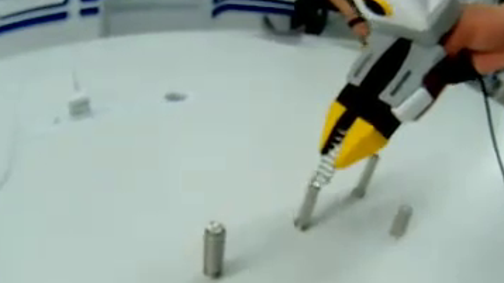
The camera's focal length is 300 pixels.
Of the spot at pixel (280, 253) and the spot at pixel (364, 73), the spot at pixel (364, 73) is higher.
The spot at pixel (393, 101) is 14.9 cm above the work surface.
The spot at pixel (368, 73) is 15.6 cm above the work surface.
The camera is 21.1 cm above the work surface.
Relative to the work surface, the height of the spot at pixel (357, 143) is 11.0 cm.
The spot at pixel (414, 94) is 16.1 cm above the work surface.
